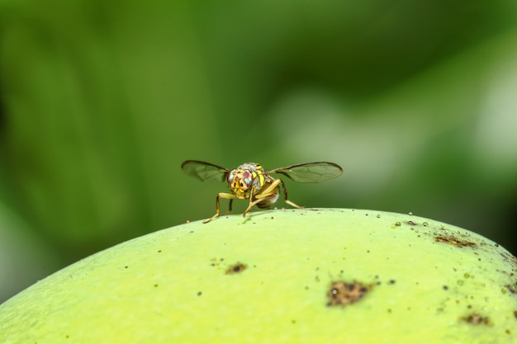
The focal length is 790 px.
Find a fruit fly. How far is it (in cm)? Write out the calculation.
Location: (258, 180)
Edge pixels: (187, 173), (342, 172)
Size in pixels = sqrt((342 - 187)^2 + (173 - 172)^2) = 155 px
Real size ≈ 1.4 cm
Distance = focal length * real size / size in pixels = 790 * 1.4 / 155 = 7.1 cm
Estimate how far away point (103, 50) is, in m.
0.075
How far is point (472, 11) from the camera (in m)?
0.073
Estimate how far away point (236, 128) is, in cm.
7.7
